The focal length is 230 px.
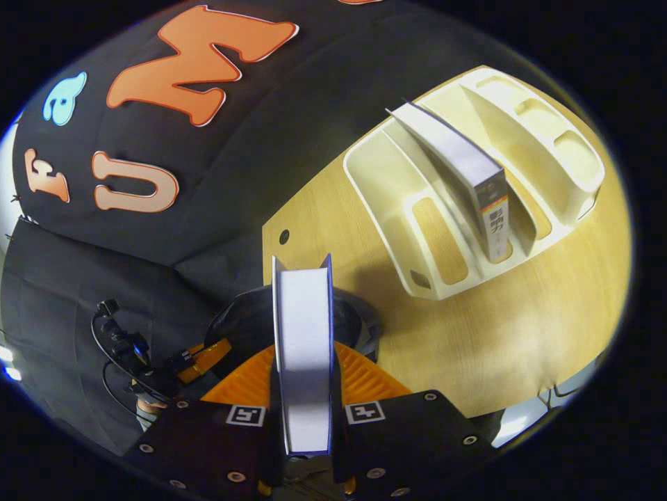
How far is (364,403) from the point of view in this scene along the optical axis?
6.6cm

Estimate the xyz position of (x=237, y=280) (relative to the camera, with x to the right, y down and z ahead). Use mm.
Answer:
(-494, 175, 1072)

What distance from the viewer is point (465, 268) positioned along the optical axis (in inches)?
12.00

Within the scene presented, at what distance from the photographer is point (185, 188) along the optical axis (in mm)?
537

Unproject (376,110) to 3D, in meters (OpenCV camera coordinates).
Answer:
(0.134, -0.418, 0.475)

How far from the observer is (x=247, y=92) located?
1.093ft

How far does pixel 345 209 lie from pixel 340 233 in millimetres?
73

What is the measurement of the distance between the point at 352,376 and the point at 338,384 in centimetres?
1.1

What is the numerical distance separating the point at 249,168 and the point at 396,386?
25.39 inches

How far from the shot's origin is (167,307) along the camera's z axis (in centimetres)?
76.8

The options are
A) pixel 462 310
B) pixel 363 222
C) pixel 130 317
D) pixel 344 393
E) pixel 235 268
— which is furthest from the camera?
pixel 235 268

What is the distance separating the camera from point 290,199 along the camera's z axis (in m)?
0.769

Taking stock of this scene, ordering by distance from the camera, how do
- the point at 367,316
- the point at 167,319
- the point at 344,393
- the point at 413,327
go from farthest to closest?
the point at 167,319, the point at 367,316, the point at 413,327, the point at 344,393

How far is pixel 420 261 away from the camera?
335 mm

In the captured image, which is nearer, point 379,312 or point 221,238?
point 379,312

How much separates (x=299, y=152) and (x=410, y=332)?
1.856ft

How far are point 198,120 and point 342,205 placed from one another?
43.3 cm

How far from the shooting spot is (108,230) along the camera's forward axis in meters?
0.523

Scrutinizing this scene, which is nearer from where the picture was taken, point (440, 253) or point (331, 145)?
point (440, 253)

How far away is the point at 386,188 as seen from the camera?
14.46 inches

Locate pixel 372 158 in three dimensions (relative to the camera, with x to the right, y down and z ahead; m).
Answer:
(0.063, -0.158, 0.310)

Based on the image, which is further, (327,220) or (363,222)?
(327,220)

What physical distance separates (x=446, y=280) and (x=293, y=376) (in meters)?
0.305
